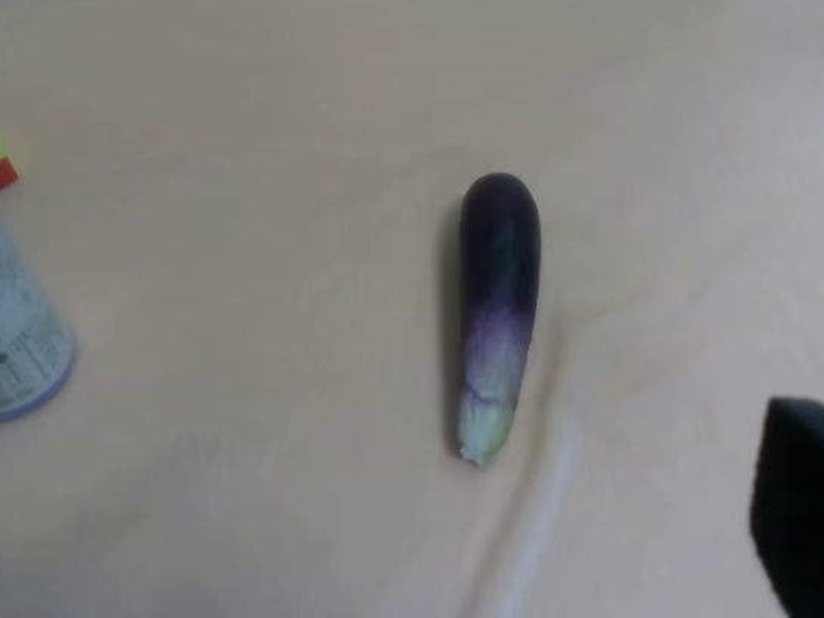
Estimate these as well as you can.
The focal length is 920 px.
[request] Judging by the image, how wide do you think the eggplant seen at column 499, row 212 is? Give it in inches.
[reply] Close to 1.3 in.
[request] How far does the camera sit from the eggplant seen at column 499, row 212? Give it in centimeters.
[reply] Roughly 45.2 cm.
